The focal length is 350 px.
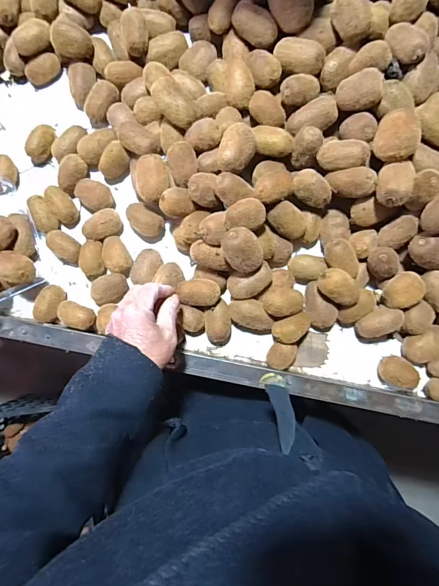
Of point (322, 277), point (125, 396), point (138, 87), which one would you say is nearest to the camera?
point (125, 396)

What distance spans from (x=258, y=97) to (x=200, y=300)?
295 mm

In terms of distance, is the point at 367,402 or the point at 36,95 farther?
the point at 36,95

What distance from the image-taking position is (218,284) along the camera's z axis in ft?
1.663

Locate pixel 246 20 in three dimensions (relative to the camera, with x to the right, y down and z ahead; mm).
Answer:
(37, -375, 488)

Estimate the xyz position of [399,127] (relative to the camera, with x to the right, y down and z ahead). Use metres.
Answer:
(0.216, -0.198, 0.425)

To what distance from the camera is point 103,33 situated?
1.829ft

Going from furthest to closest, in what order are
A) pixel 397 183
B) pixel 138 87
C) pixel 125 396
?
pixel 138 87 > pixel 397 183 > pixel 125 396

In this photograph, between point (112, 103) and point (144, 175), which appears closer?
point (144, 175)

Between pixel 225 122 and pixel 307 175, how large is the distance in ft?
0.434

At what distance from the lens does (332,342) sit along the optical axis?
53.6 centimetres

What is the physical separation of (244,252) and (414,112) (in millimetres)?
275

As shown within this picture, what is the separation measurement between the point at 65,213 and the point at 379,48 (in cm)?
48.2

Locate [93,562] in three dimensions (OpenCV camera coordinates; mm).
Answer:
(-68, 146, 191)

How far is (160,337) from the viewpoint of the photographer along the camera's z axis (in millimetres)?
411

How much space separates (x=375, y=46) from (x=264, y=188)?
235 mm

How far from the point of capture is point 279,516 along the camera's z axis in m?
0.202

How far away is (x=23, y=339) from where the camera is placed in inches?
20.37

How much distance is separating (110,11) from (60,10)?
7.5 cm

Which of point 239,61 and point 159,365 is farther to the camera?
point 239,61

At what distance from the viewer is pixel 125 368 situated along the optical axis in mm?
379

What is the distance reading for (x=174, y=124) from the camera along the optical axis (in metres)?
0.484

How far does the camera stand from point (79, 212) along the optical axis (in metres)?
0.549
